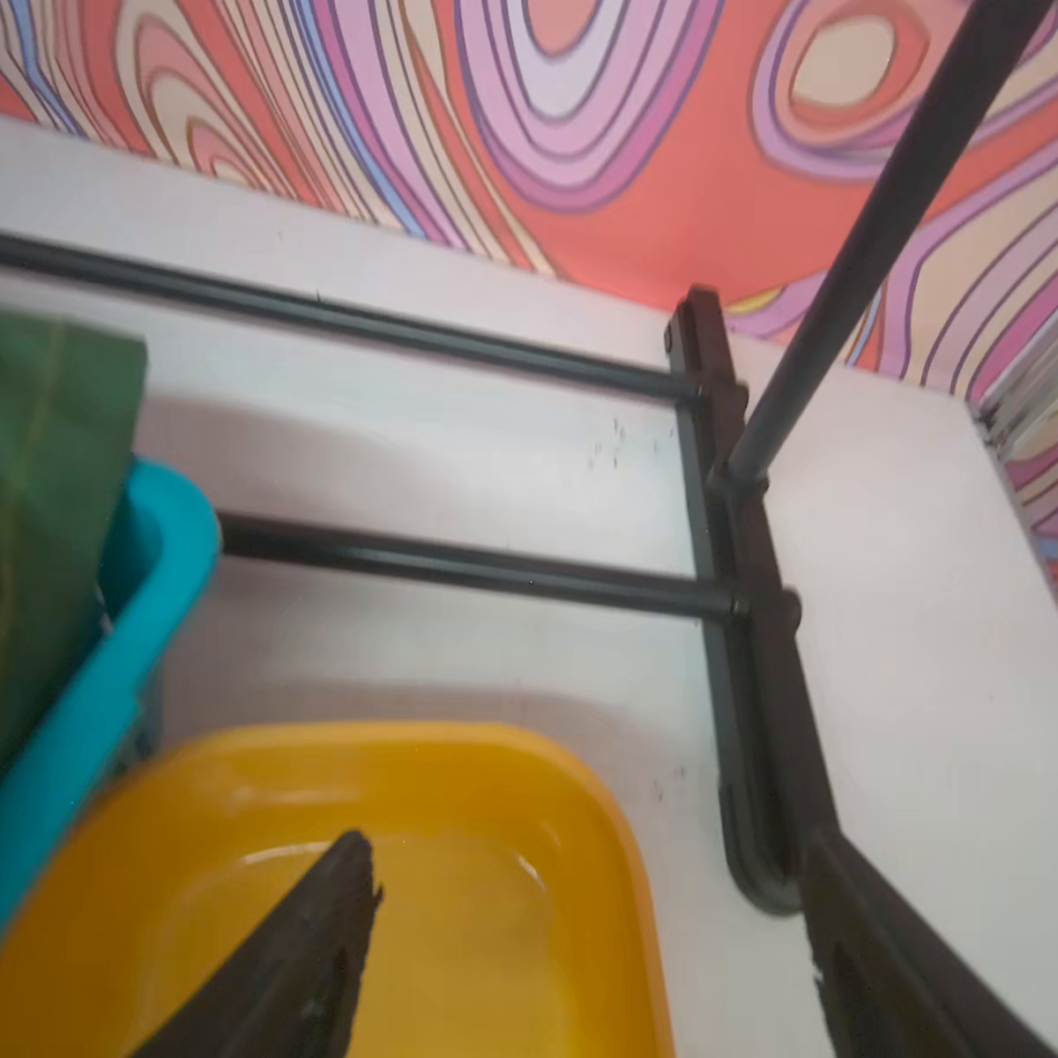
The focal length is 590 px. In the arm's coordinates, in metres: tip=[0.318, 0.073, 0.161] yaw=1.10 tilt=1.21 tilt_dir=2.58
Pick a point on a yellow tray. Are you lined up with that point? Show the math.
Yellow tray: pixel (510, 960)
Where the gripper would land if lowered vertically: (485, 992)
Error right in the picture ≈ 0.008 m
Error up in the picture ≈ 0.009 m
Picture right, in the arm's axes = (cos(yaw), sin(yaw)) = (cos(1.10), sin(1.10)) = (0.454, 0.891)
Picture up, in the arm's axes = (-sin(yaw), cos(yaw)) = (-0.891, 0.454)
Move = error right × picture right + error up × picture up = 0.008 × (0.454, 0.891) + 0.009 × (-0.891, 0.454) = (-0.004, 0.011) m
New position = tip + move = (0.318, 0.073) + (-0.004, 0.011) = (0.314, 0.084) m
Distance to move = √((-0.004)² + 0.011²) = 0.012 m
Lined up (within 0.02 m)? 0.012 < 0.02, so yes
